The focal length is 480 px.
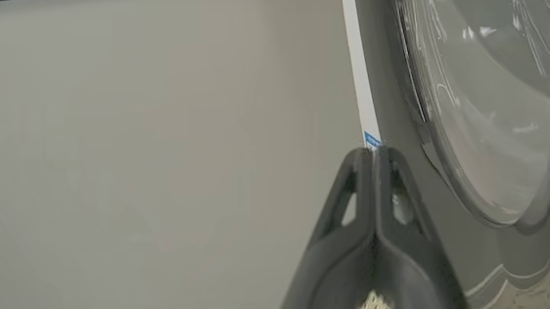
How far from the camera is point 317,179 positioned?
0.769 m

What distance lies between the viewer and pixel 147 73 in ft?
3.808

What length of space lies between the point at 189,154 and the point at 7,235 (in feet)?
0.965

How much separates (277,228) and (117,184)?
12.31 inches

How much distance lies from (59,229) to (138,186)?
126 mm

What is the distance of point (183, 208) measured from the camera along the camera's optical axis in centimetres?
78.9

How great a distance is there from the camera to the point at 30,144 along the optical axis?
40.33 inches

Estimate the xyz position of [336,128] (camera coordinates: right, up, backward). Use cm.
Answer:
(10.8, 4.7, -85.8)

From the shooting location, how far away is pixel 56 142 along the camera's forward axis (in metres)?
1.010

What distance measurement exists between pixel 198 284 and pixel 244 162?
0.741 feet

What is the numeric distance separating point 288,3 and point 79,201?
30.50 inches

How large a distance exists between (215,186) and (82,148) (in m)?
0.322

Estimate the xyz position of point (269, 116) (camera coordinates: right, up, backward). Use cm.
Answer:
(-1.0, 7.3, -92.5)

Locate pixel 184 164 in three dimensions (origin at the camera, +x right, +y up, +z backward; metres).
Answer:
(-0.152, -0.014, -0.873)

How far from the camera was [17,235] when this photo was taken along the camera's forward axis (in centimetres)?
83.6

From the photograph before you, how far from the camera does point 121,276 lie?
2.375ft

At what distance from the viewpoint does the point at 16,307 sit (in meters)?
0.726

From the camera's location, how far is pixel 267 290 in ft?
2.110
